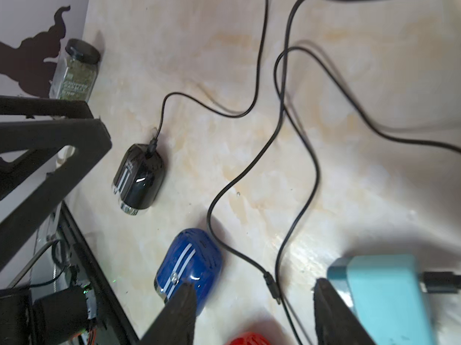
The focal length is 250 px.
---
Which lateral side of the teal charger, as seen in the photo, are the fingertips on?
Left.

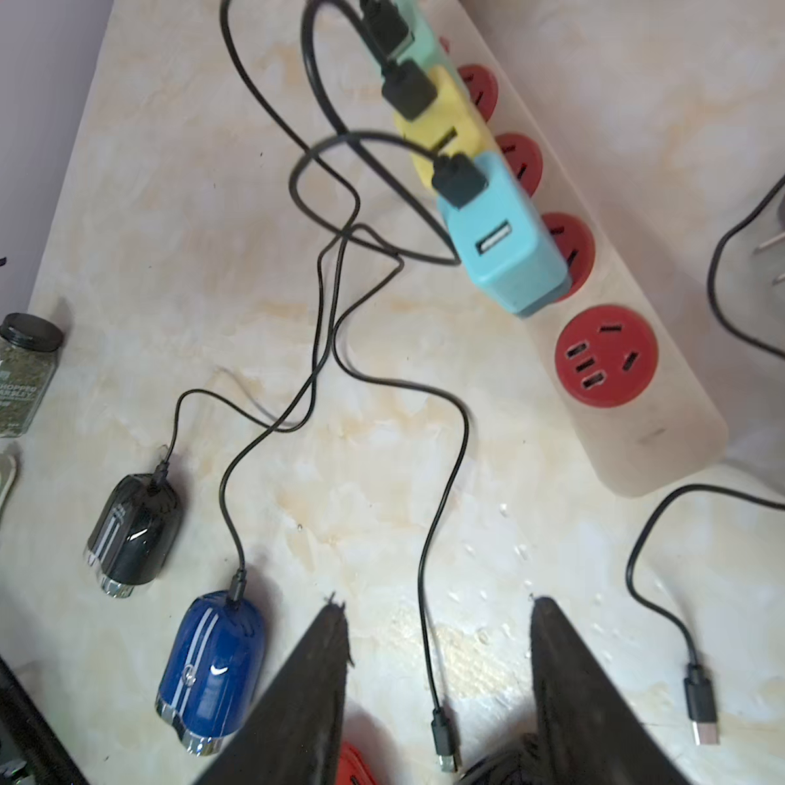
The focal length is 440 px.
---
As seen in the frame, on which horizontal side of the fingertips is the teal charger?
Right.

